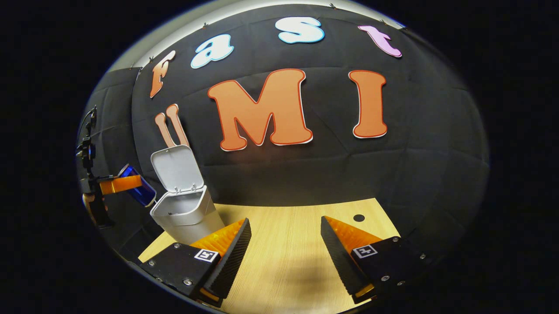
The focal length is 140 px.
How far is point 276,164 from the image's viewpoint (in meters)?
0.549

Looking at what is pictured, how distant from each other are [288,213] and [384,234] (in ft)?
1.469

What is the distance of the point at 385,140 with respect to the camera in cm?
44.3

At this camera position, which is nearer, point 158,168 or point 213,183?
point 158,168

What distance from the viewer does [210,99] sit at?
46.1 cm

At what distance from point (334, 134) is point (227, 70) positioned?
0.492 m

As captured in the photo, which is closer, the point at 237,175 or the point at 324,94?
the point at 324,94

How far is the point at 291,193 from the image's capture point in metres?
0.608

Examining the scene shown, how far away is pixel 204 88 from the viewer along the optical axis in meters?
0.443

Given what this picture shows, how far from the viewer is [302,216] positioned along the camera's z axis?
1.901ft

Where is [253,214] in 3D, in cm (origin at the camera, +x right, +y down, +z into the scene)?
(-13.2, 30.2, 64.1)

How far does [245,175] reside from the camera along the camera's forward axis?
0.594 meters

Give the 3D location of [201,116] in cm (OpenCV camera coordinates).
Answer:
(-33.1, -20.9, 49.9)

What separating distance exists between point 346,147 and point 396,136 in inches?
9.58

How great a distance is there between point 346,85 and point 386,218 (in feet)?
2.037

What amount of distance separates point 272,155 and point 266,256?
1.429 feet

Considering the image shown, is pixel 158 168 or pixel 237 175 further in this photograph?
pixel 237 175

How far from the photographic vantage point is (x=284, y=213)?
0.614m

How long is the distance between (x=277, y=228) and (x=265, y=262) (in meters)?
0.185

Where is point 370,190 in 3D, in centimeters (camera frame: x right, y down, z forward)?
(42.4, 16.2, 55.2)

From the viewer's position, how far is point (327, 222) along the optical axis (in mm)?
127
